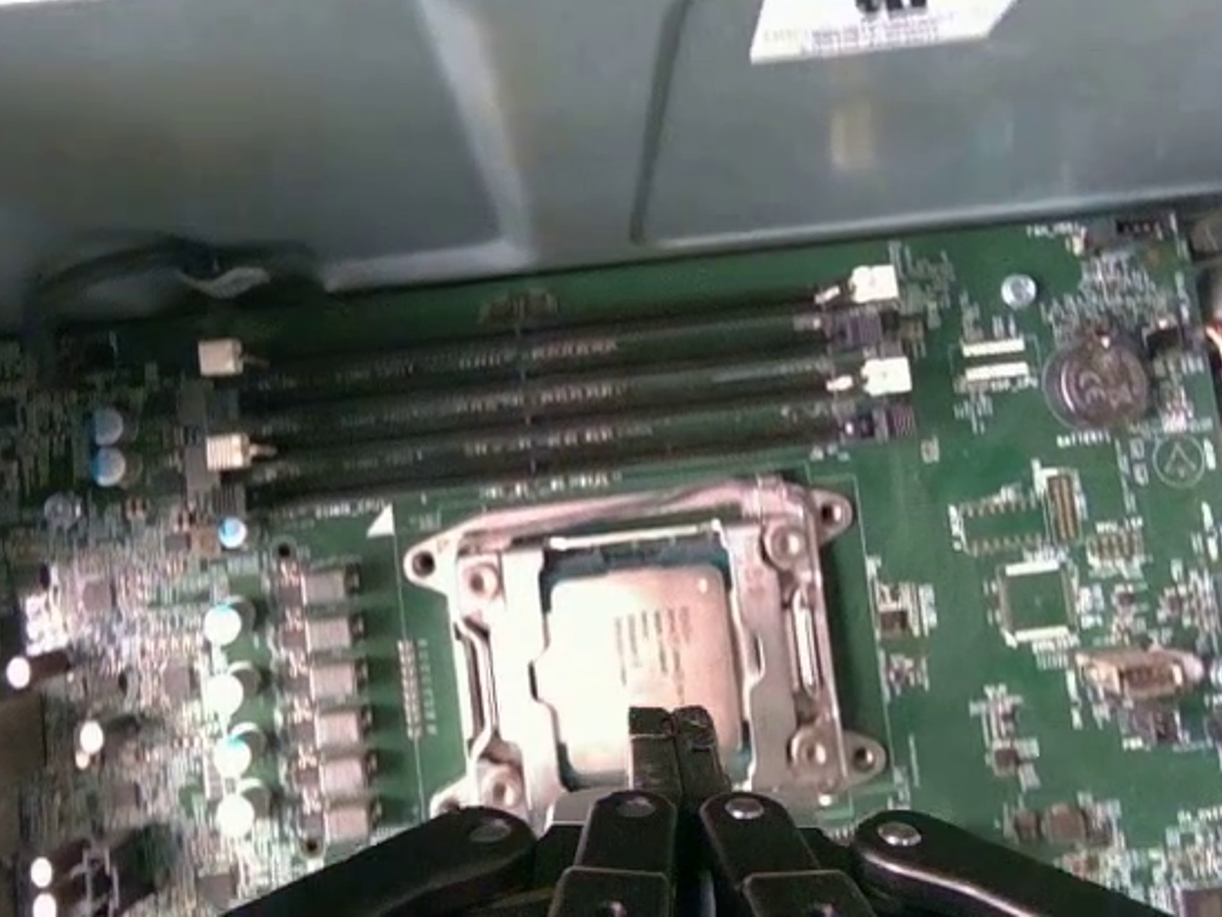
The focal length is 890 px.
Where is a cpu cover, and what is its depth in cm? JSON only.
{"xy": [786, 614], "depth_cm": 19.7}
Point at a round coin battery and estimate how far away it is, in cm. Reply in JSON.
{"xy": [1100, 373], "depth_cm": 20.3}
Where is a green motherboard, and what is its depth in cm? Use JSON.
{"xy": [1035, 583], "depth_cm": 20.4}
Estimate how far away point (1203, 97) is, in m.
0.146
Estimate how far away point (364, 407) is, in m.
0.203
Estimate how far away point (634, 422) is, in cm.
20.4
